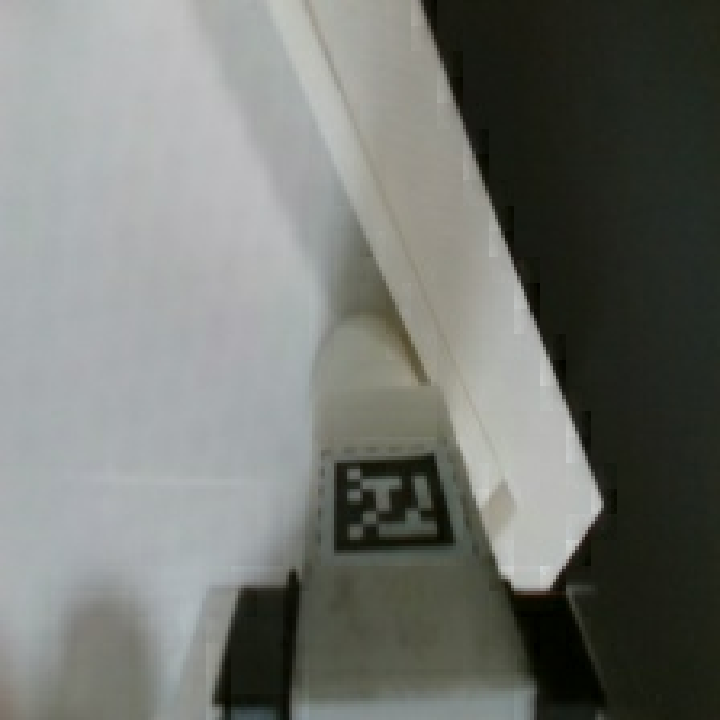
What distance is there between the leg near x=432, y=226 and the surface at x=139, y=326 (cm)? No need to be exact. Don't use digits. Eight centimetres.
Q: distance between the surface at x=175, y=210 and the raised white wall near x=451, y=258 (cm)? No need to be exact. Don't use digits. Eight centimetres.
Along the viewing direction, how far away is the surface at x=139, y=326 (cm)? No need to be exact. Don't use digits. Fourteen centimetres.
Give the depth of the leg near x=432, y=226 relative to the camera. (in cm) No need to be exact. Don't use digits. Thirteen centimetres.
